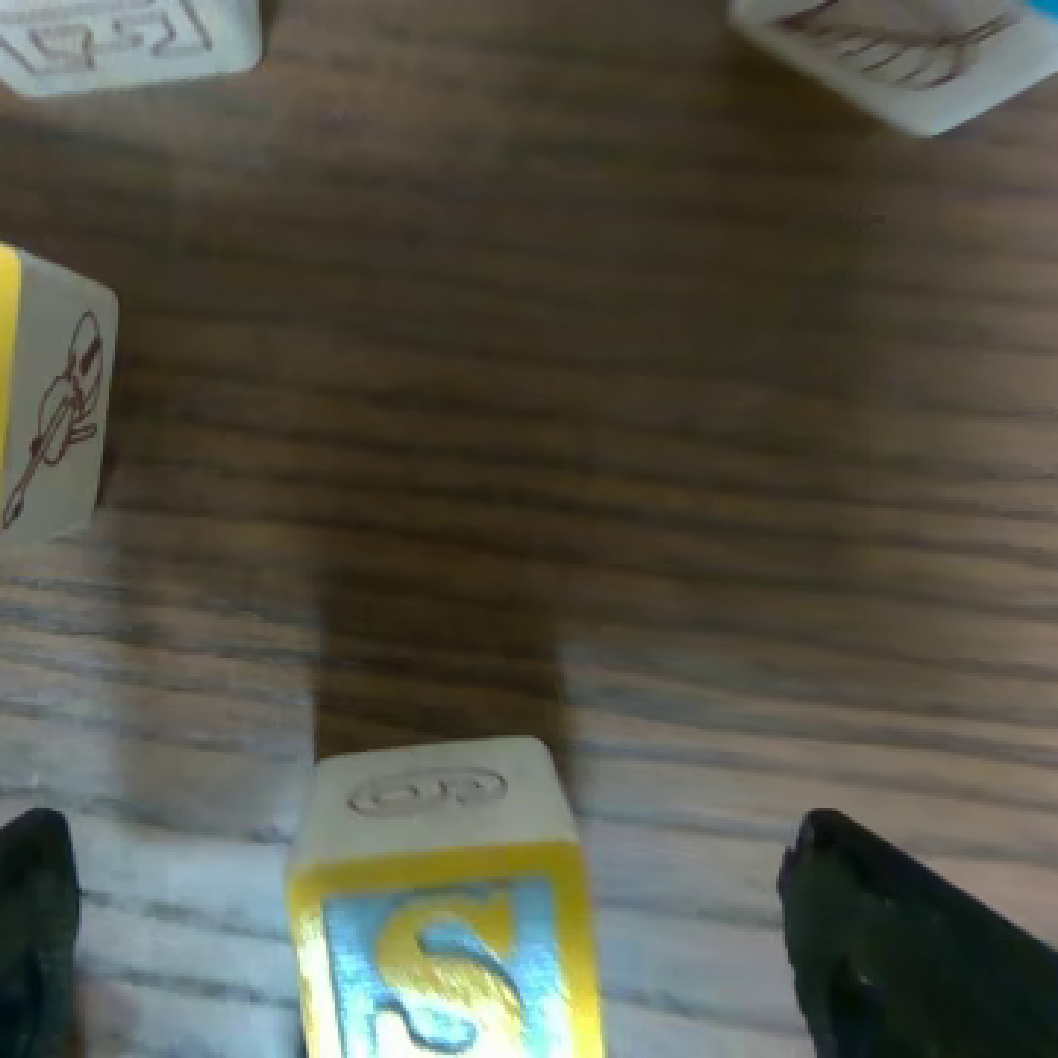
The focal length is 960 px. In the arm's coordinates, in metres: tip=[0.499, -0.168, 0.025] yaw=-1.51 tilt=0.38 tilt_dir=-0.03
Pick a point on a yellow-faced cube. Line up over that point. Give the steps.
Yellow-faced cube: at (436, 865)
Where the gripper would land: (411, 867)
Error right in the picture ≈ 0.002 m
Error up in the picture ≈ 0.002 m
Picture right, in the arm's axes = (cos(yaw), sin(yaw)) = (cos(-1.51), sin(-1.51)) = (0.061, -0.998)
Picture up, in the arm's axes = (-sin(yaw), cos(yaw)) = (0.998, 0.061)
Move = error right * picture right + error up * picture up = 0.002 * (0.061, -0.998) + 0.002 * (0.998, 0.061) = (0.002, -0.002) m
Target = tip + move = (0.499, -0.168) + (0.002, -0.002) = (0.501, -0.170) m
Length of the move = sqrt(0.002^2 + (-0.002)^2) = 0.003 m
Already lined up (within 0.02 m)? 0.003 < 0.02, so yes
